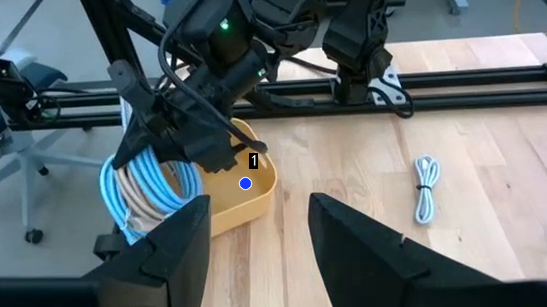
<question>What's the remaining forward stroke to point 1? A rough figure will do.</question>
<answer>38 centimetres</answer>
